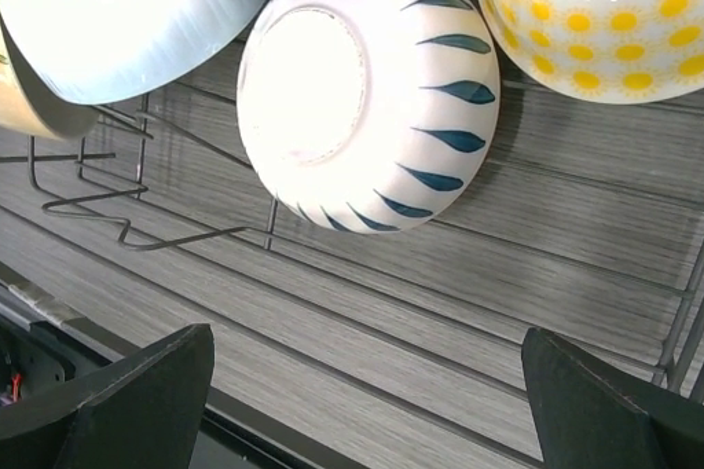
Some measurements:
Query: What is the remaining forward travel for the fingers to reach the yellow patterned bowl at (620, 25) in centimeters? Leave out the unit.
Result: 6.2
Query: lateral delta fingertips to the yellow patterned bowl at (620, 25)
Report lengths in centimeters. Leave out the unit. Count right as positive.
Result: 6.9
